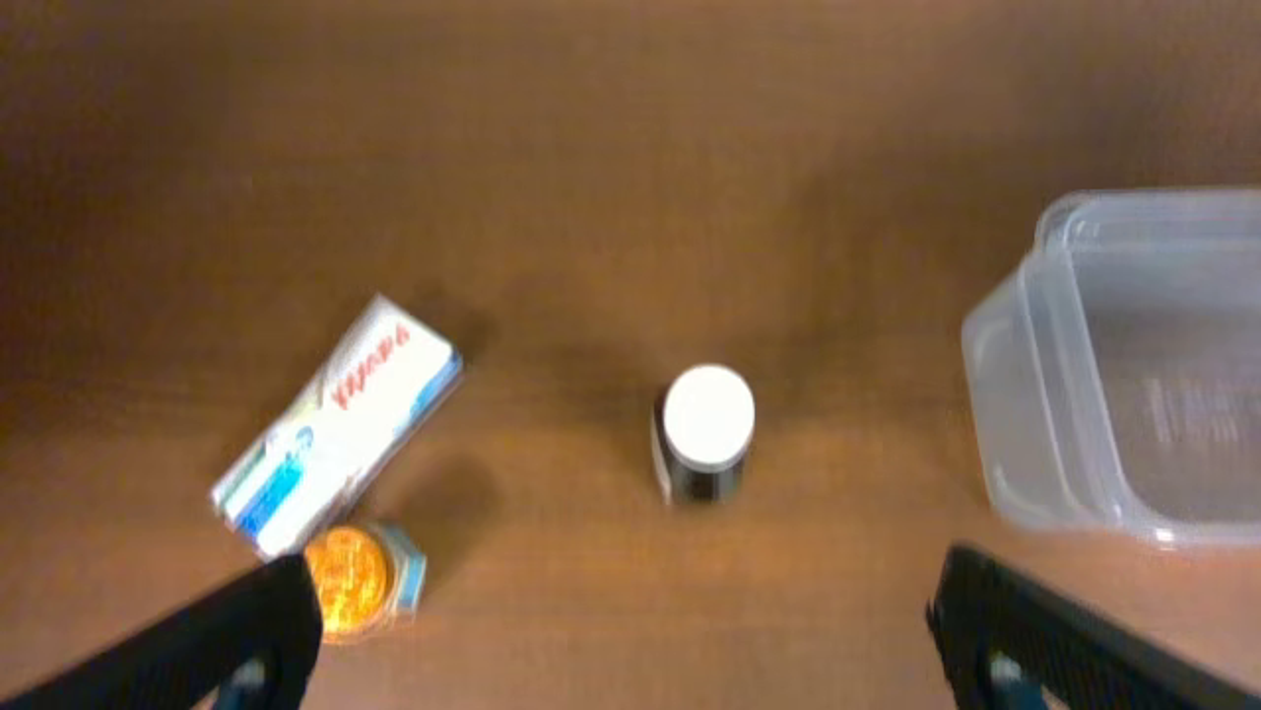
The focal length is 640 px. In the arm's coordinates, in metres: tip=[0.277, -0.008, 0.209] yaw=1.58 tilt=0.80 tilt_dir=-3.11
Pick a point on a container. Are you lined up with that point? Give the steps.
Container: at (1114, 334)
Where the gripper would land if it went straight down: (642, 586)
Gap right in the image ≈ 0.251 m
Gap up in the image ≈ 0.128 m
Image right, in the arm's axes = (cos(yaw), sin(yaw)) = (cos(1.58), sin(1.58)) = (-0.009, 1.000)
Image up, in the arm's axes = (-sin(yaw), cos(yaw)) = (-1.000, -0.009)
Move = gap right × image right + gap up × image up = 0.251 × (-0.009, 1.000) + 0.128 × (-1.000, -0.009) = (-0.130, 0.250) m
New position = tip + move = (0.277, -0.008) + (-0.130, 0.250) = (0.147, 0.242) m
Distance to move = √((-0.130)² + 0.250²) = 0.282 m
Lined up (within 0.02 m)? 0.282 ≥ 0.02, so no
